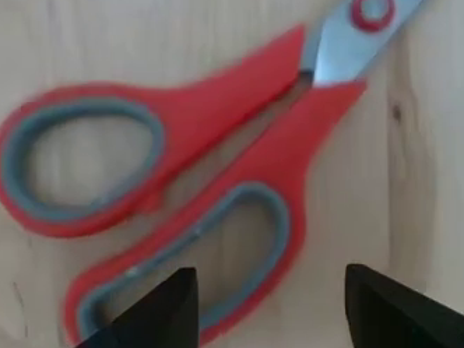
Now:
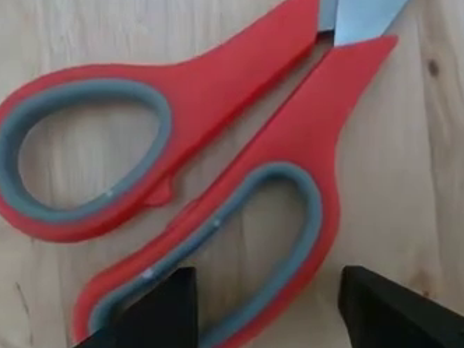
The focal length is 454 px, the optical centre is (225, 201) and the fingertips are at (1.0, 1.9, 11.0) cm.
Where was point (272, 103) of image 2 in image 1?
[255, 129]
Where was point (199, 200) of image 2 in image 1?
[183, 210]
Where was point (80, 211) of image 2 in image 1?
[77, 213]
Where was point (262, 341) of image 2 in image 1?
[233, 334]
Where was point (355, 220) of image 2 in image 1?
[319, 236]
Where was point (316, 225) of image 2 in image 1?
[284, 241]
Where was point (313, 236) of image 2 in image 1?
[281, 250]
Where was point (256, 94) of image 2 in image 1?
[241, 121]
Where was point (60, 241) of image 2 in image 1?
[59, 237]
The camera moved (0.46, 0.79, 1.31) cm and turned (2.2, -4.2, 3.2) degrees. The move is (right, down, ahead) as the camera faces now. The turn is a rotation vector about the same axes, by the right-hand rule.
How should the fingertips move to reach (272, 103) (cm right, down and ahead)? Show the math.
In image 1: (255, 129)
Lens distortion: small
With the camera's turn undone = (255, 129) rotated by (-2.2, 4.2, -3.2) degrees = (285, 144)
Disparity in y = 144 − 103 = 41 px
Pixels from centre = 144 − 201 = -57 px
Depth = (focal length × move down − pixels from centre × move ahead) ÷ disparity = (454 × 0.79 − (-57) × 1.31) ÷ 41 = (358.66 − (-74.67)) ÷ 41 = 433.33 ÷ 41 = 10.6 cm
Right of the camera = (x − centre x) × depth ÷ focal length = (272 − 225) × 10.6 ÷ 454 = 1.1 cm
Down from the camera = (y − centre y) × depth ÷ focal length = (103 − 201) × 10.6 ÷ 454 = -2.3 cm
Offset = (right, down, depth) − fingertips = (1.1, -2.3, 10.6) − (1.0, 1.9, 11.0) = (0.1, -4.2, -0.4) cm
Between the fingers? no
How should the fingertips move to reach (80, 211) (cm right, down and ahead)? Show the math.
In image 1: (77, 213)
Lens distortion: small
With the camera's turn undone = (77, 213) rotated by (-2.2, 4.2, -3.2) degrees = (114, 237)
Disparity in x = 114 − 80 = 34 px
Pixels from centre = 114 − 225 = -111 px
Depth = (focal length × move right − pixels from centre × move ahead) ÷ disparity = (454 × 0.46 − (-111) × 1.31) ÷ 34 = (208.84 − (-145.41)) ÷ 34 = 354.25 ÷ 34 = 10.4 cm
Right of the camera = (x − centre x) × depth ÷ focal length = (80 − 225) × 10.4 ÷ 454 = -3.3 cm
Down from the camera = (y − centre y) × depth ÷ focal length = (211 − 201) × 10.4 ÷ 454 = 0.2 cm
Offset = (right, down, depth) − fingertips = (-3.3, 0.2, 10.4) − (1.0, 1.9, 11.0) = (-4.3, -1.7, -0.6) cm
Between the fingers? maybe
